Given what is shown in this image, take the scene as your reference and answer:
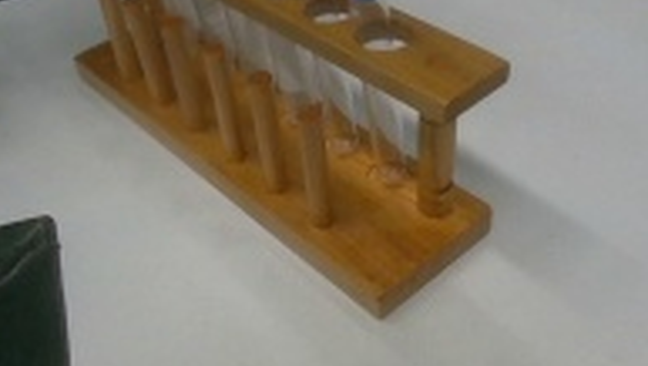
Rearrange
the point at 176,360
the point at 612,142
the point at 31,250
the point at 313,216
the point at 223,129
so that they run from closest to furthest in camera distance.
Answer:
1. the point at 31,250
2. the point at 176,360
3. the point at 313,216
4. the point at 223,129
5. the point at 612,142

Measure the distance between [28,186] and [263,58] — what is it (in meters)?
0.130

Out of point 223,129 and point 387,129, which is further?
point 223,129

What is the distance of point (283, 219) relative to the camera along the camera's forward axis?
30.5 cm

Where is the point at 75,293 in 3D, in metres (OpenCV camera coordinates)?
(-0.102, 0.046, 0.302)

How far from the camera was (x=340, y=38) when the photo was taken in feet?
0.899

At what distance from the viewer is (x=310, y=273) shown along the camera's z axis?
0.988 ft

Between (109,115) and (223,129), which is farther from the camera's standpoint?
(109,115)

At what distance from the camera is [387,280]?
276 millimetres

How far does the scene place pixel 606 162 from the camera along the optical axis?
0.339 m

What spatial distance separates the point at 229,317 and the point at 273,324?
0.058ft

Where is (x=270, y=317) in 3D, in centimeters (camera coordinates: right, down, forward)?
(-2.1, 5.3, 28.6)

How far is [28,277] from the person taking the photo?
77mm

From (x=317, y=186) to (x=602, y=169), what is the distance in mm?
141

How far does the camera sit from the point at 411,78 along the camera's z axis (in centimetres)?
25.0

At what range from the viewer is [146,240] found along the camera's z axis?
32.2 cm

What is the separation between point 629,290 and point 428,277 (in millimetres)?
80

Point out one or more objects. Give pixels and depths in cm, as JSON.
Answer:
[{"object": "rack", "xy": [391, 240], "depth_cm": 29.1}]
